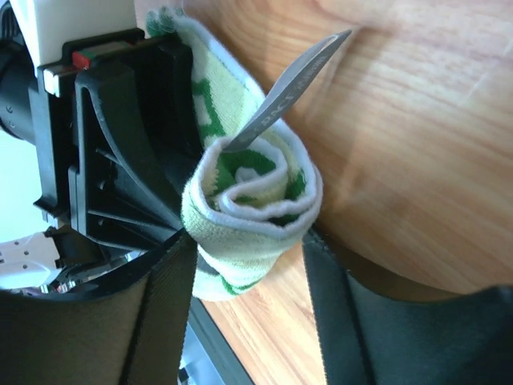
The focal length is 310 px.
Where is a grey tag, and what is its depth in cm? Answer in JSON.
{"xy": [300, 74], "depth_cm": 10.2}
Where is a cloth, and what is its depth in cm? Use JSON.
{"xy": [252, 200], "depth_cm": 11.6}
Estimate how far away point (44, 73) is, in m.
0.119
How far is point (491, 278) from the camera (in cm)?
8.6
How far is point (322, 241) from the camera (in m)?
0.120
